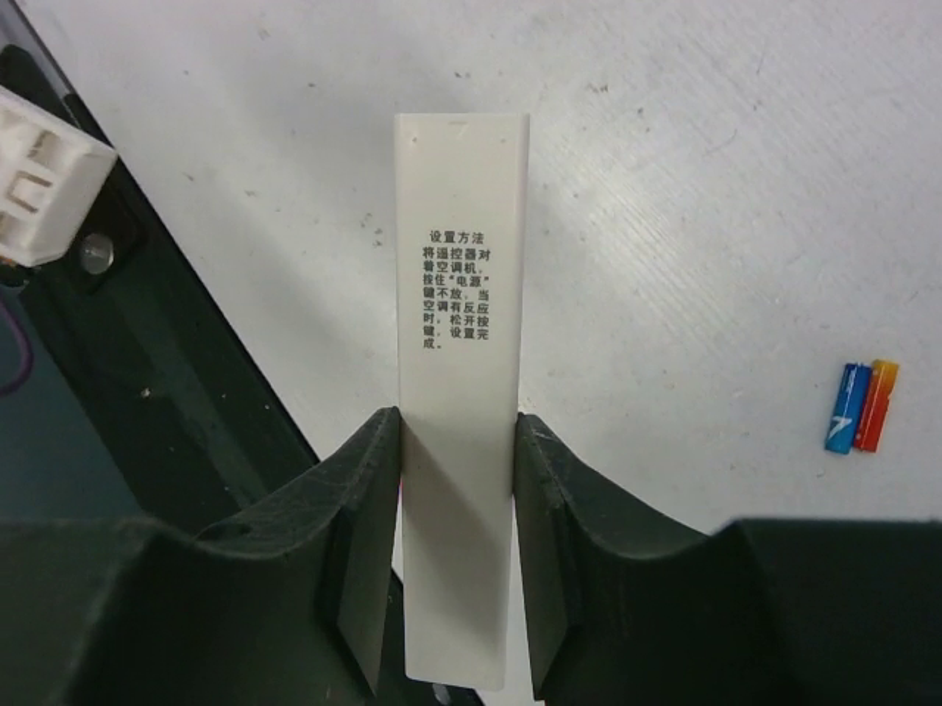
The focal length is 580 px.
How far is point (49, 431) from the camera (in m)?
0.429
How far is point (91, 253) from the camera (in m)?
0.410
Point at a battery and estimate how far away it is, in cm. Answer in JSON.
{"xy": [848, 405], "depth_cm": 26.8}
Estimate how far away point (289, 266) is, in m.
0.369
